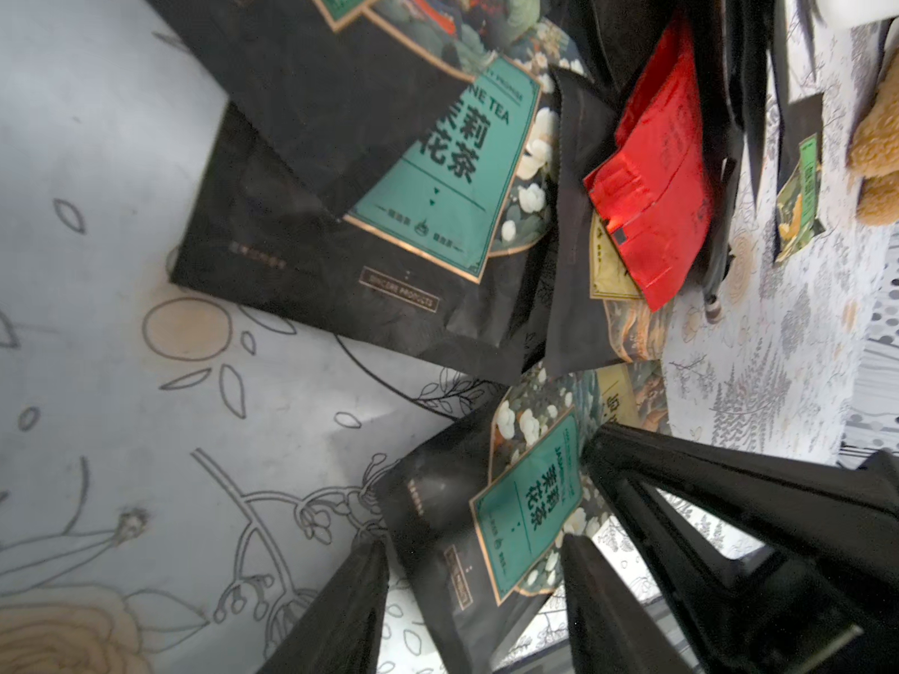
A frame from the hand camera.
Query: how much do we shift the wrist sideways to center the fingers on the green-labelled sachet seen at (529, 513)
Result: 0.019 m to the right.
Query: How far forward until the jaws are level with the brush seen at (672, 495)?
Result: No brush in this image.
